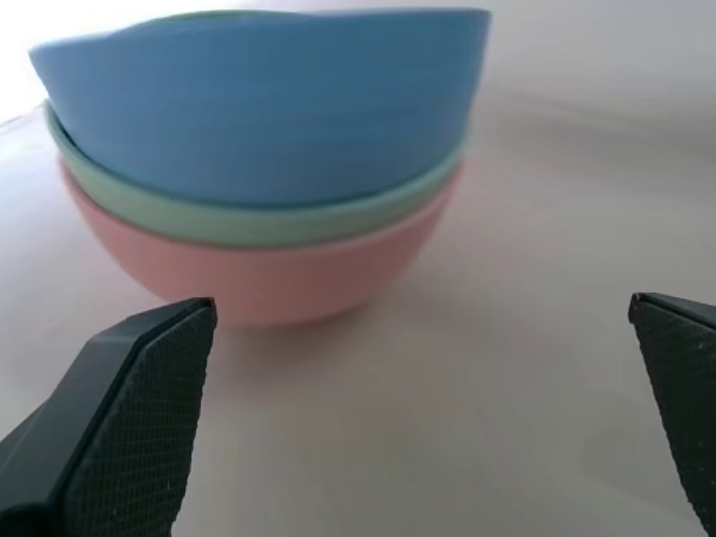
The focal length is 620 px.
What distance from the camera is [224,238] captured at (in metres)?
0.158

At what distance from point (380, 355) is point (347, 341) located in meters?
0.013

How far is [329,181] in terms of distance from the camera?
0.151 metres

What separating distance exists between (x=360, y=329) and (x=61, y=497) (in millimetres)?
161

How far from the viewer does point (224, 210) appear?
0.500ft

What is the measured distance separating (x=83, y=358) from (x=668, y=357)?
8.0 centimetres

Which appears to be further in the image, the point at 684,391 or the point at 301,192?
the point at 301,192

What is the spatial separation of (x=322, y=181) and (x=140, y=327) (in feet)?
0.253

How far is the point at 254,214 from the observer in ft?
0.501

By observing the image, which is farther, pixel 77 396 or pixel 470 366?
pixel 470 366

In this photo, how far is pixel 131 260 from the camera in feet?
0.574

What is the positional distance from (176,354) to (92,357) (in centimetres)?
1.3

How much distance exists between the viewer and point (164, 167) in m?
0.148

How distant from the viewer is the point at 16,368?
0.212m

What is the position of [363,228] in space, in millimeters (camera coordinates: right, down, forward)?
(2, -11, 164)

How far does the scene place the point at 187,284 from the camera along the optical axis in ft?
0.567

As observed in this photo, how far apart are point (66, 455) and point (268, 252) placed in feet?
0.341

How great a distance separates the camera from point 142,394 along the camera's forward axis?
0.072 m

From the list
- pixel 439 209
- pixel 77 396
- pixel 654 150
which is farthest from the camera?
pixel 654 150

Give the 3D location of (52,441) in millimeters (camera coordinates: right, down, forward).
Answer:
(-31, 17, 61)

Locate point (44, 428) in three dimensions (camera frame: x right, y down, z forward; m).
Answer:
(-0.032, 0.016, 0.063)

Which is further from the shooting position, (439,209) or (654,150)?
(654,150)

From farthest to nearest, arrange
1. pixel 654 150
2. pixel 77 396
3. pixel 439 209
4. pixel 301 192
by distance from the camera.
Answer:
pixel 654 150, pixel 439 209, pixel 301 192, pixel 77 396
